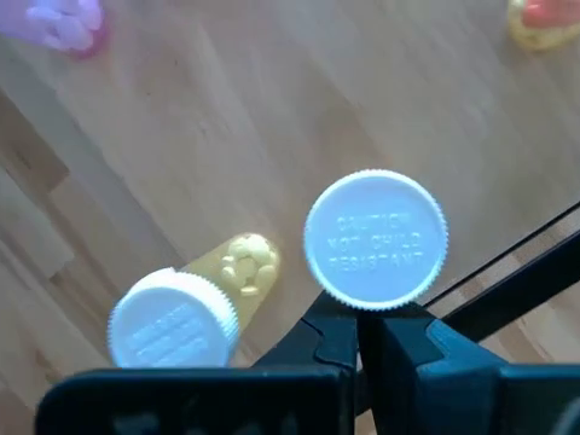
deeper of the white cap seen at (x=376, y=227) and the pink bottle: The pink bottle
object width the white cap seen at (x=376, y=227): 2.6 cm
